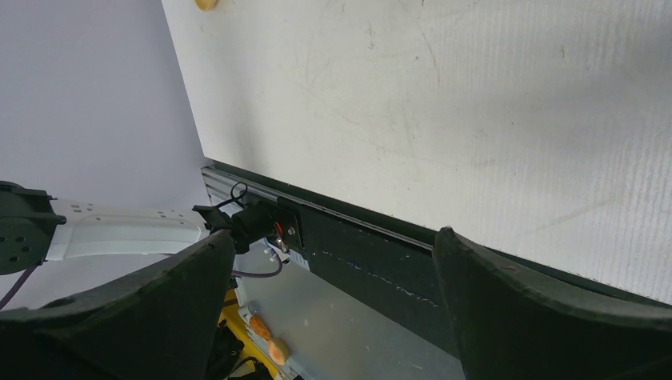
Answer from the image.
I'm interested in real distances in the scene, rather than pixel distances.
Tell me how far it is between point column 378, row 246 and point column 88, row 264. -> That's roughly 657 mm.
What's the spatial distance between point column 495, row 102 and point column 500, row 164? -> roughly 52 mm
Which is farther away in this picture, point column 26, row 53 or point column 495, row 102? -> Point column 26, row 53, by depth.
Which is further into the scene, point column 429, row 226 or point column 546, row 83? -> It's point column 429, row 226.
